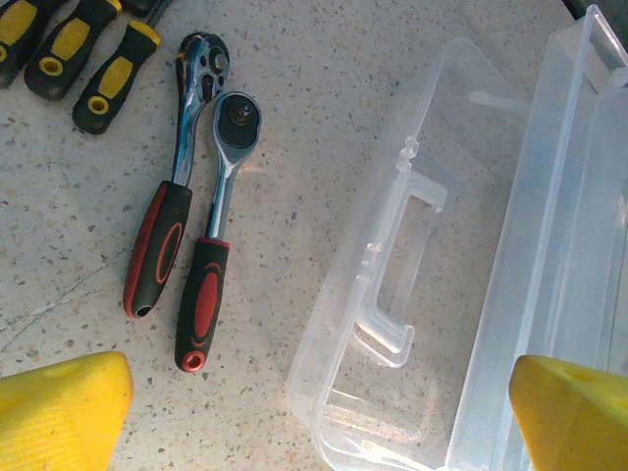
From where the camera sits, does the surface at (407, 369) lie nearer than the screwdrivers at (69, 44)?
nope
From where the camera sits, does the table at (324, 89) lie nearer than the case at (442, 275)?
yep
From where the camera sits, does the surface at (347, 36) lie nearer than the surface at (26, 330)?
nope
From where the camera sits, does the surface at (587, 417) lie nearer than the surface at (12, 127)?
yep
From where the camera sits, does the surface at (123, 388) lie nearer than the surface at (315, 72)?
yep
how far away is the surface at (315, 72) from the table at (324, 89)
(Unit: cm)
1.3 cm
